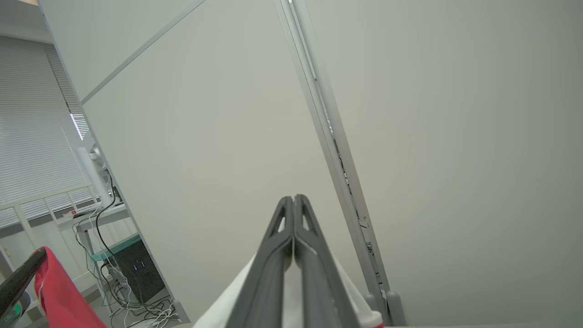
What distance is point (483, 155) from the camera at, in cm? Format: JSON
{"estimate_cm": 50.0}
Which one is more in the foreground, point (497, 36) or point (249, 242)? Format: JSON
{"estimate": "point (497, 36)"}
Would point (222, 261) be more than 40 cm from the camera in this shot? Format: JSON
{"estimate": true}
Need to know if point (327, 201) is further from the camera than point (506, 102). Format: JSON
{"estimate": true}
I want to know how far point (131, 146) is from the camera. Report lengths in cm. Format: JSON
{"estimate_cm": 92.1}
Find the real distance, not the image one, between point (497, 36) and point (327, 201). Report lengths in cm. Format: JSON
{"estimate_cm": 53.1}
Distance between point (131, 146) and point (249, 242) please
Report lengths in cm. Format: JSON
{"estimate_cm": 63.4}
